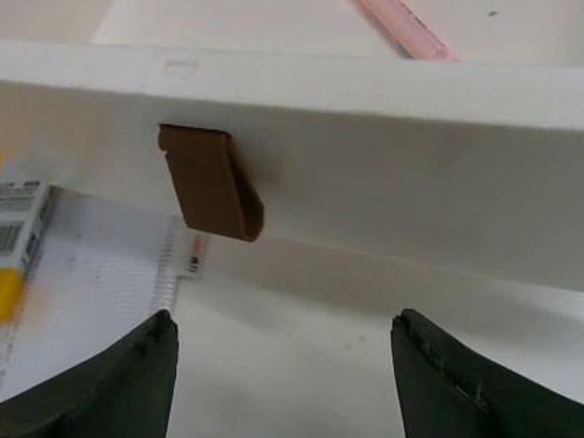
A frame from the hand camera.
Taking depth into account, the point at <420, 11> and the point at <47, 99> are 5.2 inches apart.
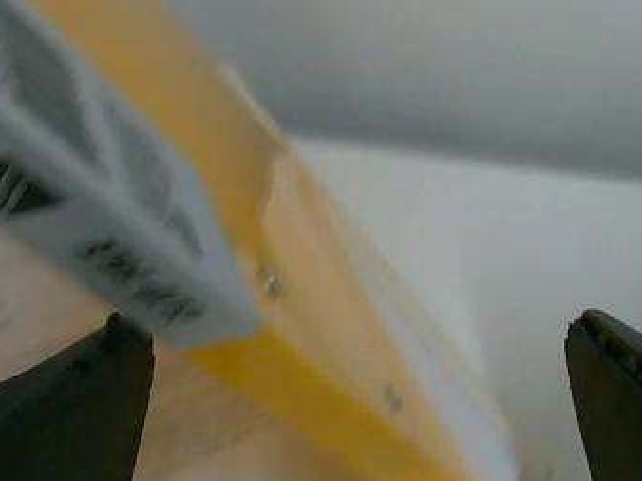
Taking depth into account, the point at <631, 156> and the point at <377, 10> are 10.7 inches apart.
